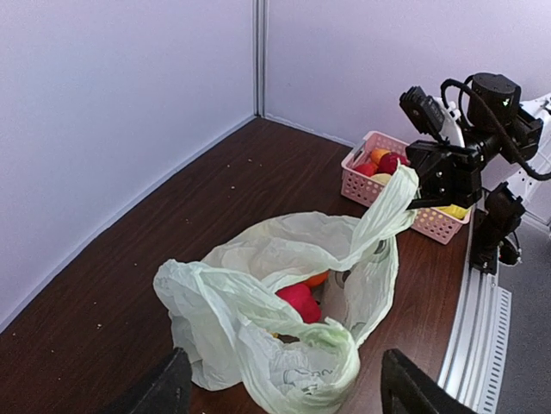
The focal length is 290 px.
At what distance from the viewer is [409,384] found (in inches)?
2.70

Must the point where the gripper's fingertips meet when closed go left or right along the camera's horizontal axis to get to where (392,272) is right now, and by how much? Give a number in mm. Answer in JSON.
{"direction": "right", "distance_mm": 114}

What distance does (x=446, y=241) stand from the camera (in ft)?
1.81

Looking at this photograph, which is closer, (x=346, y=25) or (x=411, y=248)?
(x=411, y=248)

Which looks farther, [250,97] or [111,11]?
[250,97]

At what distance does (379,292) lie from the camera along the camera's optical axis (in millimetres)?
288

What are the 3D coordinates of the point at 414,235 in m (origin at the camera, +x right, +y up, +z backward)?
(0.281, -0.043, -0.577)

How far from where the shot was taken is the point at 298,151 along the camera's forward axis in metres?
0.78

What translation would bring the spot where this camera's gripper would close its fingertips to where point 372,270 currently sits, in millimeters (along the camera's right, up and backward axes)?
(98, -8, -216)

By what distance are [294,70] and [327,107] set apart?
0.15 m

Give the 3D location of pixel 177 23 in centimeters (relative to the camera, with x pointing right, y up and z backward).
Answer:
(-23.5, 43.0, -52.4)

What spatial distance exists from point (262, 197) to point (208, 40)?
42.5 centimetres

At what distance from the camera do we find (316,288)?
1.580 feet

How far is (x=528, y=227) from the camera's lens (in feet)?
1.98

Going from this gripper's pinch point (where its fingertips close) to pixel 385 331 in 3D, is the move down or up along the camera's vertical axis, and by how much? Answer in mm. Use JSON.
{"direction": "down", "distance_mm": 137}

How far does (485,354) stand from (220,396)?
1.468 feet

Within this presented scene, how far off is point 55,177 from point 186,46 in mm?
411

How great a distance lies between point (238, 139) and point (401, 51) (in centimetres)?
50.9

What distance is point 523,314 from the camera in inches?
17.02

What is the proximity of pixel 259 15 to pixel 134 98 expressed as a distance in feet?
1.50

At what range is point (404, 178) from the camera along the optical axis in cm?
27.4

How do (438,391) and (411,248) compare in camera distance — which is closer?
(438,391)

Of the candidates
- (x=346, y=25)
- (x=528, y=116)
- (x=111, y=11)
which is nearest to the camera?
(x=528, y=116)

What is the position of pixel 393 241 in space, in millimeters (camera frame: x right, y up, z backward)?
(120, -27, -301)

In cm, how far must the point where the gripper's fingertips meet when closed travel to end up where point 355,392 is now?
35.6

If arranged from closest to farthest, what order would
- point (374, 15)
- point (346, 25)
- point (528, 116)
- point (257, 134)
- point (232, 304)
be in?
point (232, 304)
point (528, 116)
point (374, 15)
point (346, 25)
point (257, 134)

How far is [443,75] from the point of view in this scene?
589mm
